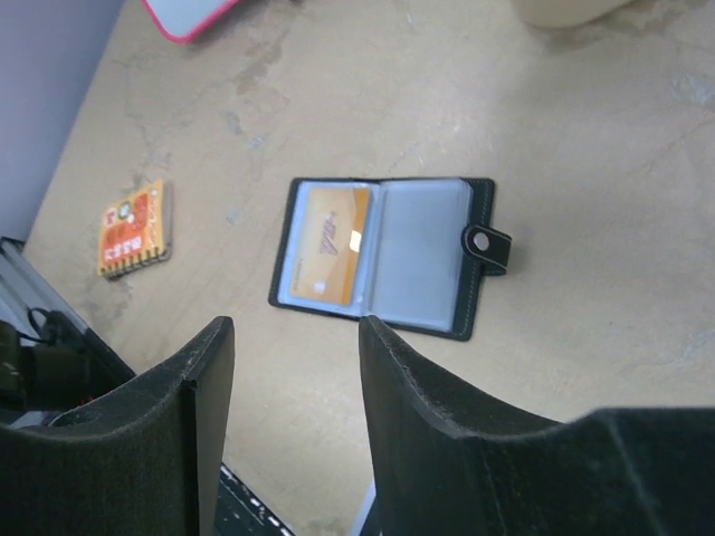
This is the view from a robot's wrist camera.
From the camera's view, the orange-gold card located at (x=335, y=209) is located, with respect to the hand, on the right.
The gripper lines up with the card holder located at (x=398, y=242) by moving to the right.
